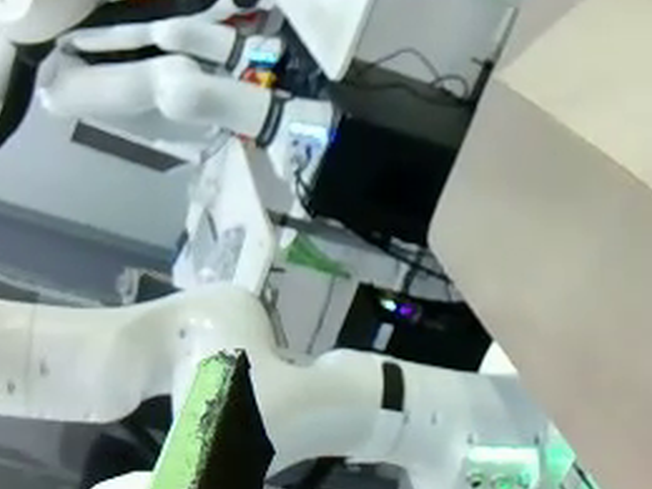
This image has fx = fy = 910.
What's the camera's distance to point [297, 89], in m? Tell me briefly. Estimated at 2.04 meters.
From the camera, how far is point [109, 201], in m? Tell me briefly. Close to 5.12 meters.
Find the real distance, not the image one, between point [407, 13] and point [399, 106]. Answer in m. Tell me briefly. Around 1.36 meters.
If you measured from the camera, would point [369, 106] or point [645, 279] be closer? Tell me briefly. Point [645, 279] is closer.
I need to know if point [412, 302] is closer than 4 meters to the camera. Yep
